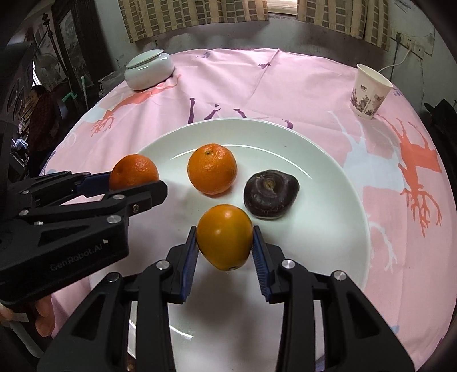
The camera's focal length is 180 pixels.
Stitching this image onto the right end of a panorama, would the white lidded jar sit nearer the stitch line than the far edge?
Yes.
Would a right-to-left scan of this photo reach the dark purple fruit at (270, 194) before the white lidded jar?
Yes.
Suppose one were moved onto the camera's line of sight to the other, both keeping their distances. Which of the white lidded jar or the smooth orange fruit at (224, 237) would do the blocking?
The smooth orange fruit.
If a robot cleared objects in order of distance from the camera, nearest first, would the white lidded jar be cleared before the smooth orange fruit at (224, 237)?
No.
